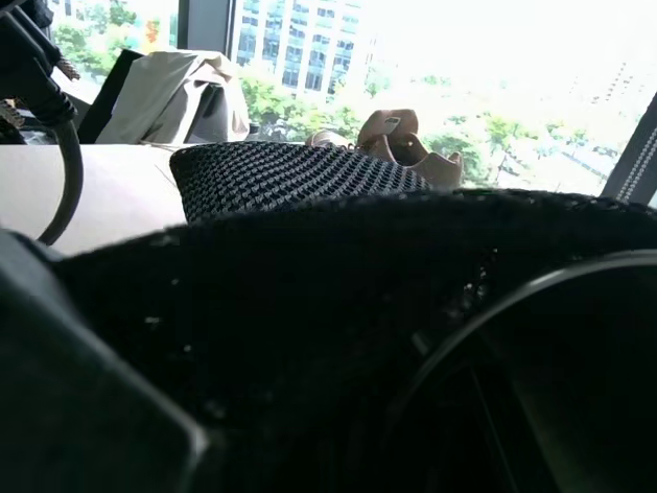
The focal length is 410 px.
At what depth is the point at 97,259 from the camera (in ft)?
0.14

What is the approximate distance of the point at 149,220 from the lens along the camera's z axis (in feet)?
1.43

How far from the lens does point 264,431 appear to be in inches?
1.85

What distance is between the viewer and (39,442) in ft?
0.14

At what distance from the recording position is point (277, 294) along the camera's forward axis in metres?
0.05

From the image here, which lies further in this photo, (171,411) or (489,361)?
(489,361)

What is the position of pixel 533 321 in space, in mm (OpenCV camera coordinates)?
(35, 13, 71)

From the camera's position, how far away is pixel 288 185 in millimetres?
100

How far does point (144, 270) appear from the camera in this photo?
0.04 m

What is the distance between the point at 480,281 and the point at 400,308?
0.01 meters

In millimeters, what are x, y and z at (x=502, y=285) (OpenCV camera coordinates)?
(21, 5, 51)

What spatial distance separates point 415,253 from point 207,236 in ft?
0.07

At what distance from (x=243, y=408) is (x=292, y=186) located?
63mm

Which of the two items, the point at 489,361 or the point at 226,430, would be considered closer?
the point at 226,430

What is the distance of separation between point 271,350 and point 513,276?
0.100ft

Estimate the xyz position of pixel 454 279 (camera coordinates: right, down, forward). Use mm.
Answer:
(15, 4, 50)

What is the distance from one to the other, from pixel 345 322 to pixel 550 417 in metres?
0.05

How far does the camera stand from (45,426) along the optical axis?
0.04 meters

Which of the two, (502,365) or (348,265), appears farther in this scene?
(502,365)

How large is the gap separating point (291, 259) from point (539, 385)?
0.176 feet

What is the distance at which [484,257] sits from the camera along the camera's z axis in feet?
0.16
